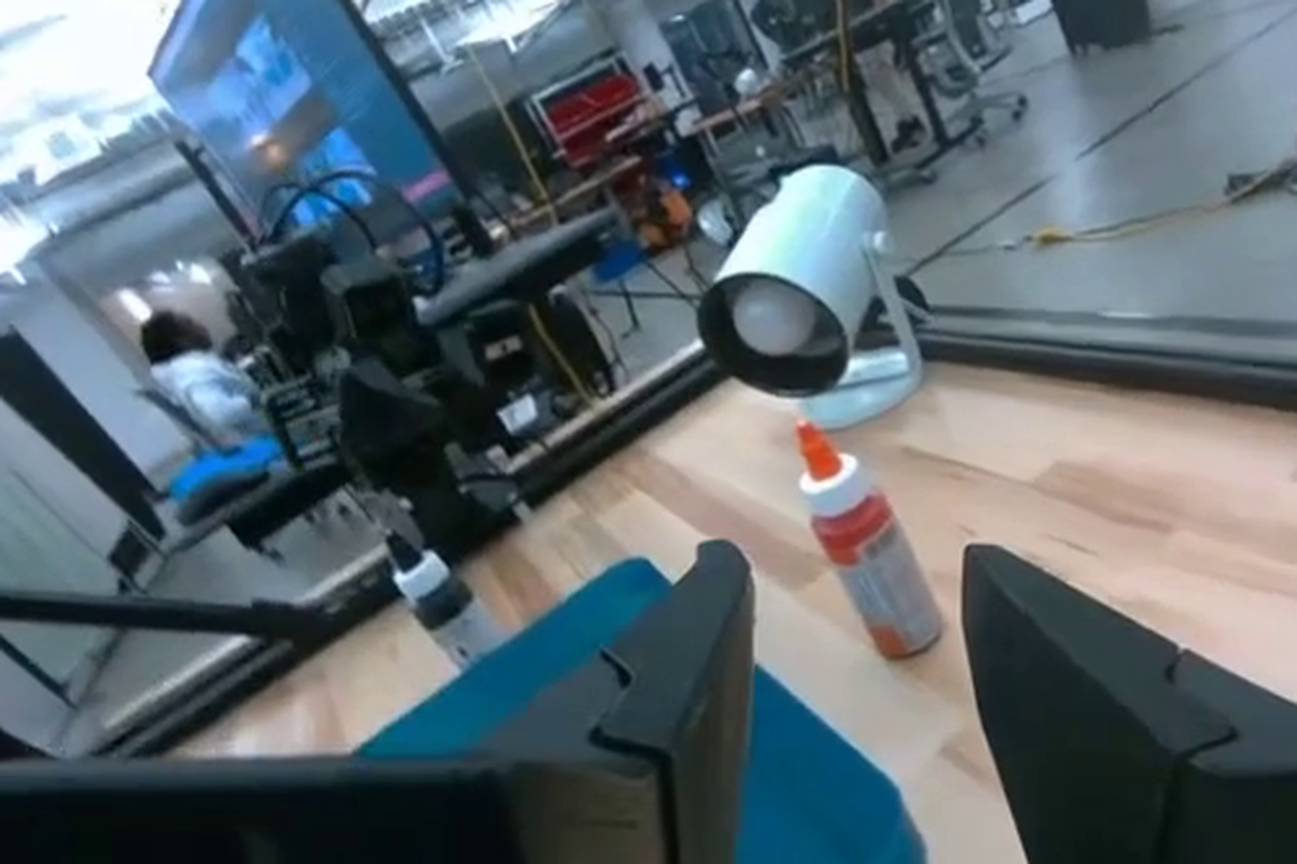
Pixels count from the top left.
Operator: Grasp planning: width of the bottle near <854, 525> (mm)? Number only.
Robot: 32
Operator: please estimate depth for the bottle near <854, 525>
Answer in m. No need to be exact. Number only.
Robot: 0.36
